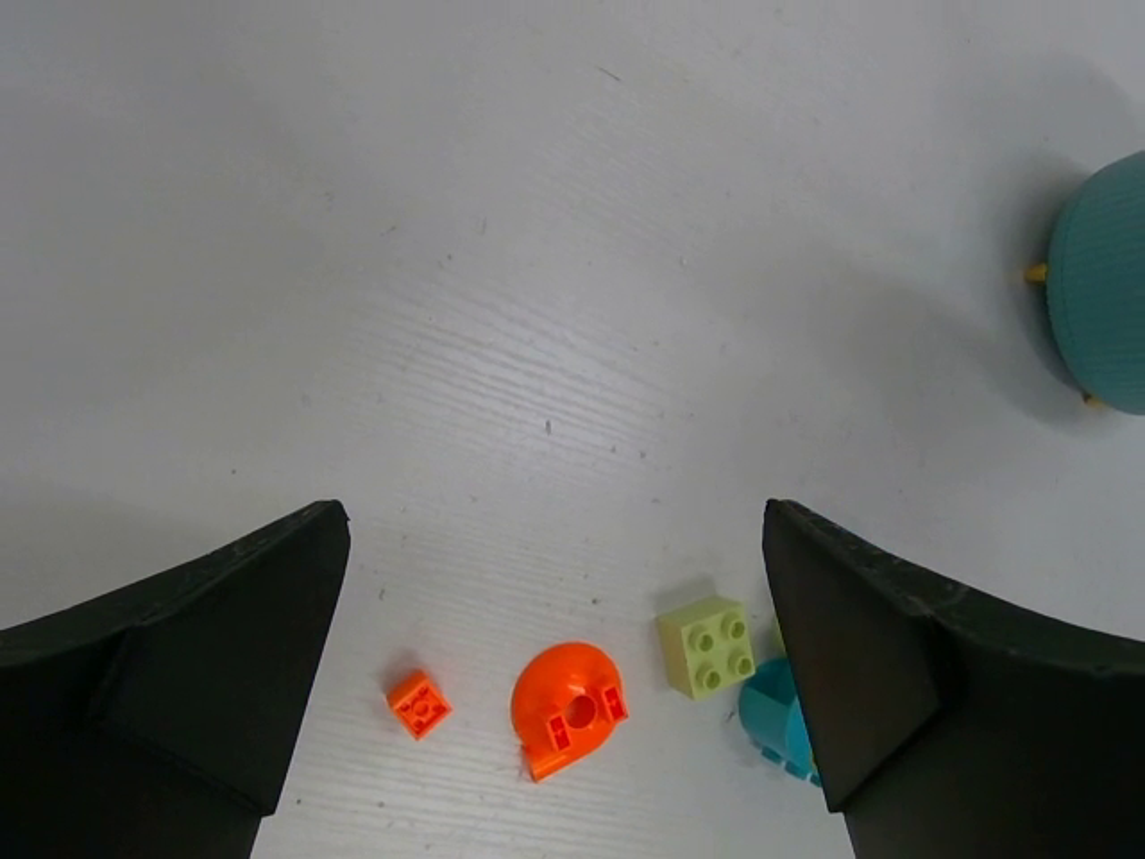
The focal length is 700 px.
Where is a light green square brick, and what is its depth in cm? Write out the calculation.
Position in the image: (705, 643)
Edge pixels: (697, 603), (715, 689)
Size in the image = sqrt((715 - 697)^2 + (689 - 603)^2) = 88 px
True size: about 3.5 cm
Depth = focal length * true size / size in the image = 700 * 3.5 / 88 = 27.8 cm
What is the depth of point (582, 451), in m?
0.28
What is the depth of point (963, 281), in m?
0.37
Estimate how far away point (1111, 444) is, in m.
0.42
